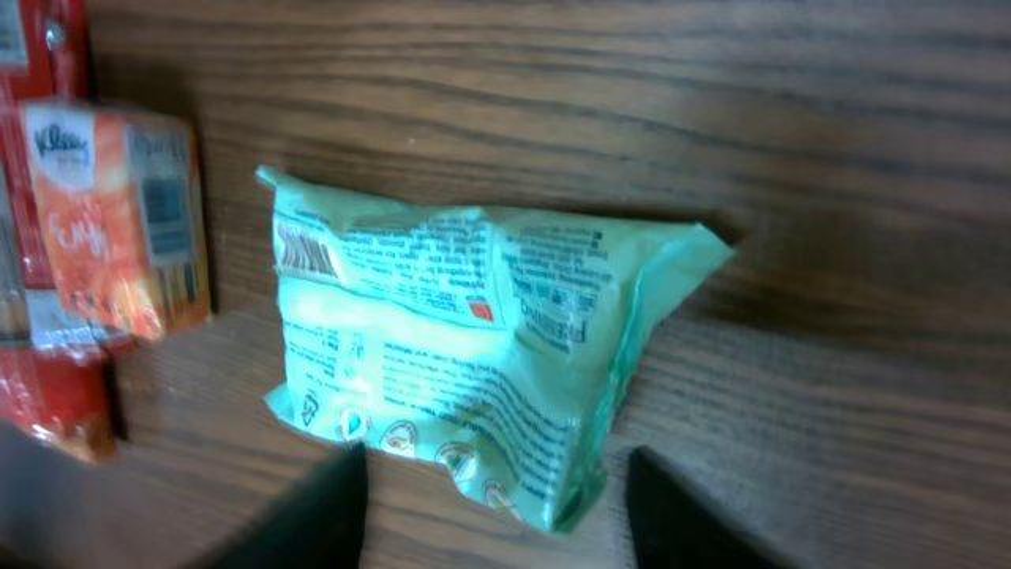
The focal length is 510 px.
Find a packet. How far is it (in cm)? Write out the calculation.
Position in the image: (471, 315)
Edges: (457, 486), (495, 207)
Span in the image = sqrt((495 - 457)^2 + (486 - 207)^2) = 282 px
Actual span: about 6.7 cm
Depth = focal length * actual span / span in the image = 510 * 6.7 / 282 = 12.1 cm
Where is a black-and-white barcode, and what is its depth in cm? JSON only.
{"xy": [307, 253], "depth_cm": 13.8}
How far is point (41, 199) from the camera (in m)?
0.173
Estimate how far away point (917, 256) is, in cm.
10.0
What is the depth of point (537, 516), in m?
0.104
